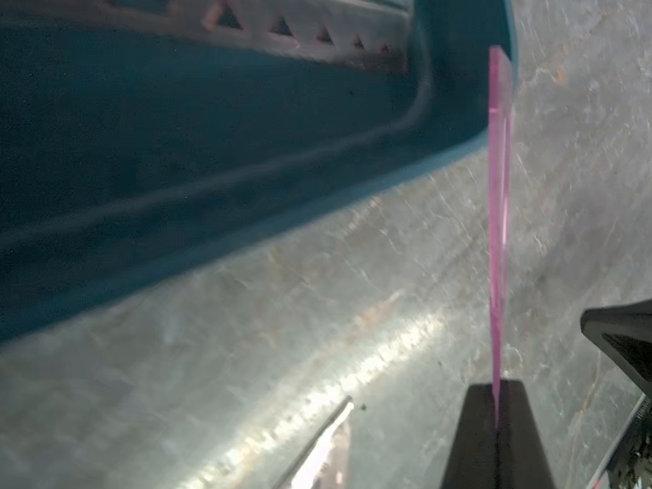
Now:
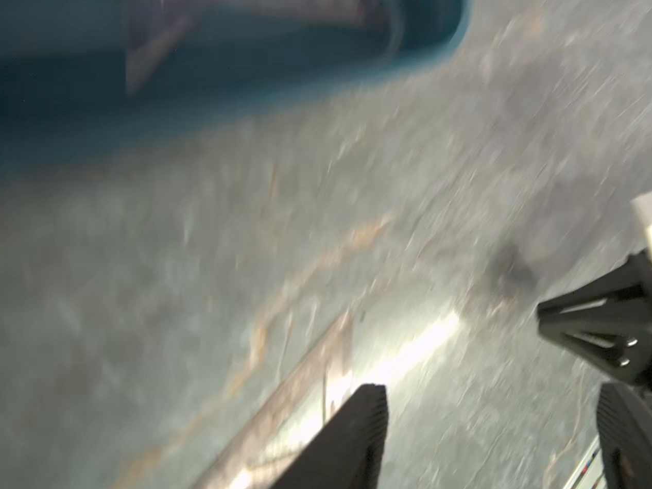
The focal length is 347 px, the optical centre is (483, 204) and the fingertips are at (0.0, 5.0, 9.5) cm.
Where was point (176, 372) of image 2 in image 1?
out of view
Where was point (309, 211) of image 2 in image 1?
[314, 294]
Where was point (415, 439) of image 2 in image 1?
out of view
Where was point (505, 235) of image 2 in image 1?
[516, 297]
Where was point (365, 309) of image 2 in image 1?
[367, 396]
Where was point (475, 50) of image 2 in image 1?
[503, 101]
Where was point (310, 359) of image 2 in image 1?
[304, 461]
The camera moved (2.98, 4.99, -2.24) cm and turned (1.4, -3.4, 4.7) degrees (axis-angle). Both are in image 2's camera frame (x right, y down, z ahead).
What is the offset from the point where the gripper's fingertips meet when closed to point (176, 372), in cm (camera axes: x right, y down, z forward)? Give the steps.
In image 1: out of view, so can't triangulate
Depth by eye ~ 16.5 cm
Right of the camera ~ -14.7 cm
Down from the camera ~ 7.5 cm
Offset = (right, down, depth) - fingertips = (-14.7, 7.5, 16.5) - (0.0, 5.0, 9.5) = (-14.7, 2.5, 7.0) cm
Would the fingertips close on that exact spot? no
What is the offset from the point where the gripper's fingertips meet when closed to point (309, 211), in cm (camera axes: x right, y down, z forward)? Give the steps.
In image 1: (314, 294)
Lens distortion: small
Without the rotation = (314, 294) rotated by (-1.4, 3.4, -4.7) degrees = (346, 313)
Shift in y = 313 - 211 = 102 px
Pixels from centre = 313 - 204 = 109 px
Depth = (focal length * move down - pixels from centre * move ahead) / shift = (347 * 4.99 - 109 * (-2.24)) / 102 = (1731.53 - (-244.16)) / 102 = 1975.69 / 102 = 19.4 cm
Right of the camera = (x - centre x) * depth / focal length = (309 - 483) * 19.4 / 347 = -9.7 cm
Down from the camera = (y - centre y) * depth / focal length = (211 - 204) * 19.4 / 347 = 0.4 cm
Offset = (right, down, depth) - fingertips = (-9.7, 0.4, 19.4) - (0.0, 5.0, 9.5) = (-9.7, -4.6, 9.9) cm
Would the fingertips close on that exact spot? no
